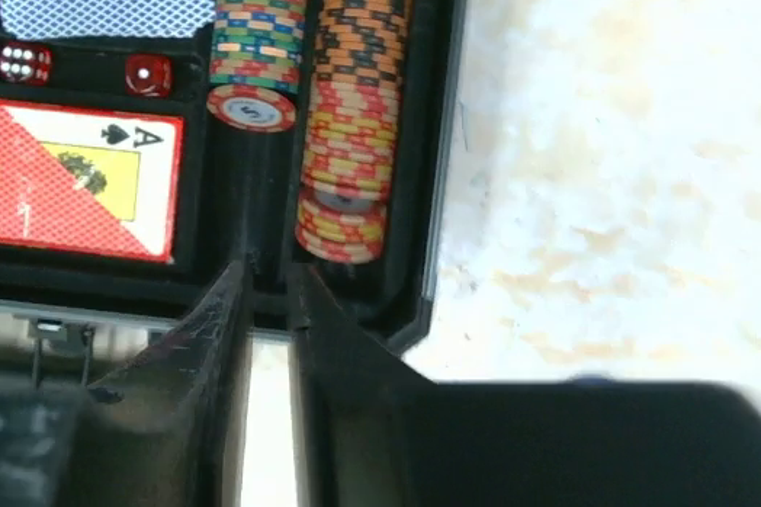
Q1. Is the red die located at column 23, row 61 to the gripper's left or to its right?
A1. left

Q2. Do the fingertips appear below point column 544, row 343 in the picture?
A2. no

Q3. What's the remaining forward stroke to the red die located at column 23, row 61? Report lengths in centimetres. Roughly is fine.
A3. 15

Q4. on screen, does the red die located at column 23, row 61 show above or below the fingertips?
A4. above

